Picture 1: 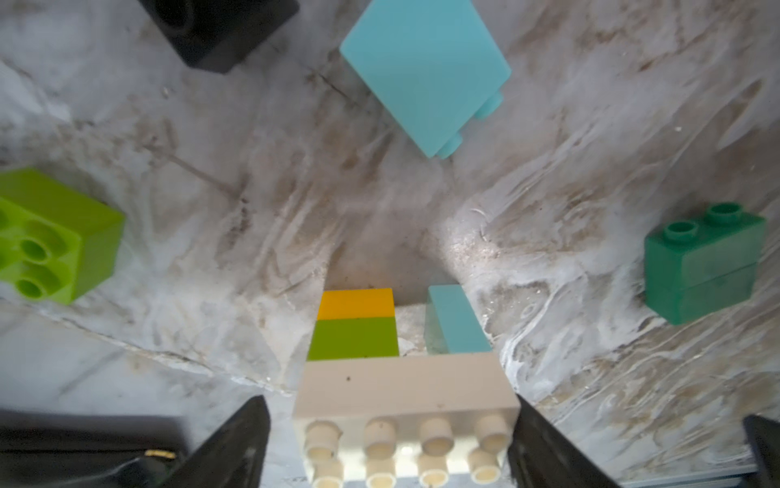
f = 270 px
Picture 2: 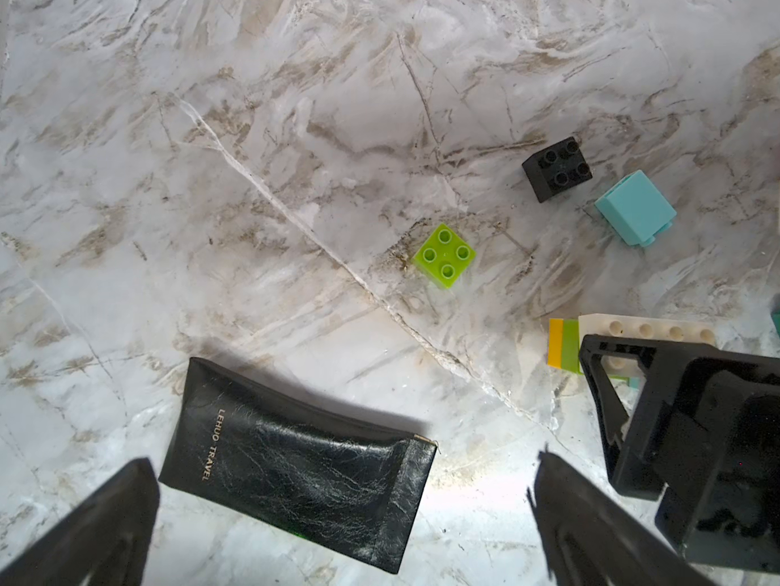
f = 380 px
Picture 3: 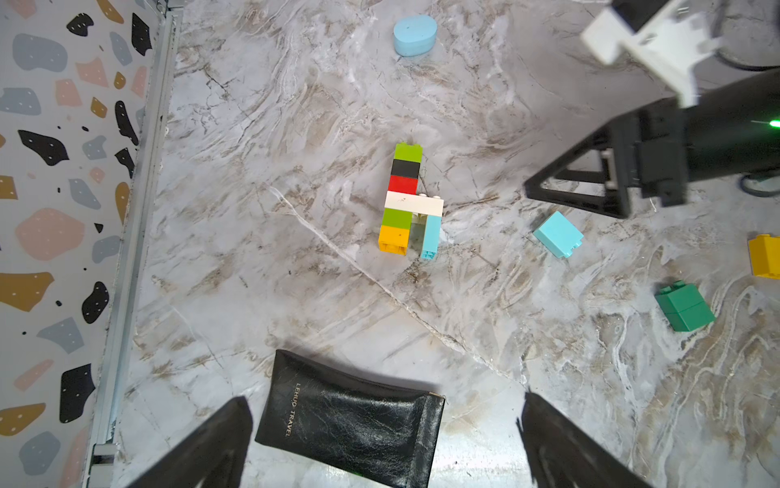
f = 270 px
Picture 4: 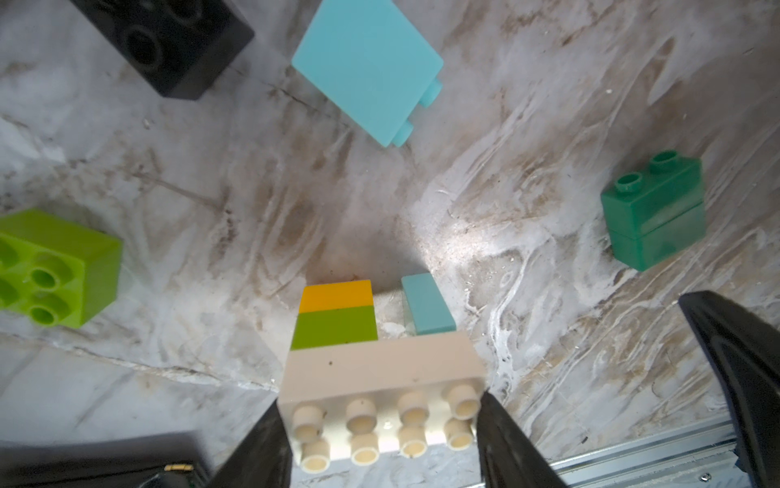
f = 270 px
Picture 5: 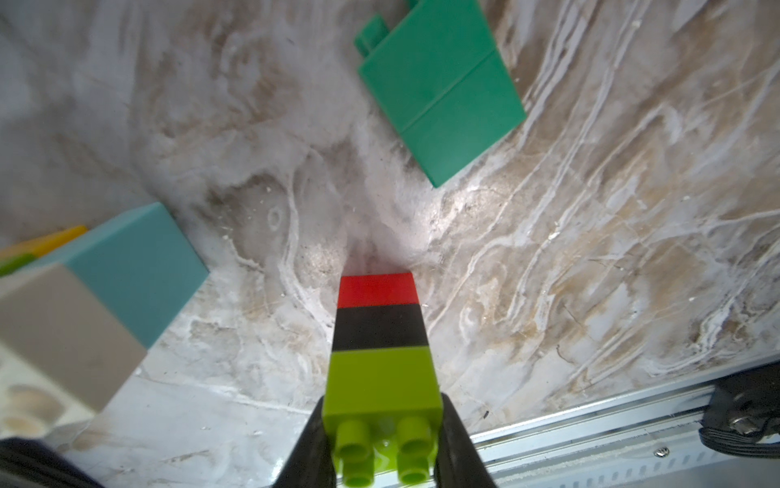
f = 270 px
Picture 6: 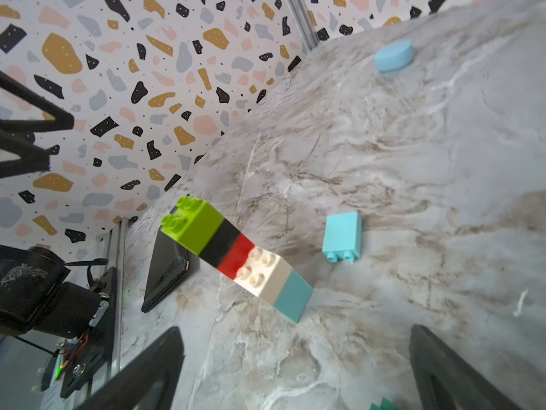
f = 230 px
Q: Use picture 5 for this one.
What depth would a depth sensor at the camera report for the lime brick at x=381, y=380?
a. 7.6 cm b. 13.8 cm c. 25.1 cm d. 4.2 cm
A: a
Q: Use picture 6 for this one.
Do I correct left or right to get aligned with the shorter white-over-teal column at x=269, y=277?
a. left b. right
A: a
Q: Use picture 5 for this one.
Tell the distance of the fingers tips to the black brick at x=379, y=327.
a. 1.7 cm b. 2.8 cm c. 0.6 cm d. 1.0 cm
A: b
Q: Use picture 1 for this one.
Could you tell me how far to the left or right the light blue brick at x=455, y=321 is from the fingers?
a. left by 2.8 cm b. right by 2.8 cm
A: b
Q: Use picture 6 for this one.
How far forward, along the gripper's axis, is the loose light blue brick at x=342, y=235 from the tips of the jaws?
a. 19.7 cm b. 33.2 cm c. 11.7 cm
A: c
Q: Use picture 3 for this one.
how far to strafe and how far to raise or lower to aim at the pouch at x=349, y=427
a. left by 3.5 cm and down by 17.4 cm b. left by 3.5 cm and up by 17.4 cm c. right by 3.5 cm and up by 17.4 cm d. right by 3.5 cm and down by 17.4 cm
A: a
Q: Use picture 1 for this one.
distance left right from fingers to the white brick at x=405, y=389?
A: right by 0.6 cm
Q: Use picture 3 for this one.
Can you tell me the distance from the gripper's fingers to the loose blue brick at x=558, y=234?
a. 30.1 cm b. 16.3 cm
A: a
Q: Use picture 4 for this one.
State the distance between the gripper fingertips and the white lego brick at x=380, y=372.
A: 1.8 cm
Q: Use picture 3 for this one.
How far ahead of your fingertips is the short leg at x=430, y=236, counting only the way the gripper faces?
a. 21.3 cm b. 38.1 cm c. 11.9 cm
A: a
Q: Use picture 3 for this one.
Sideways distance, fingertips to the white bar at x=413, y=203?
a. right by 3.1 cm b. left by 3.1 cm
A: a
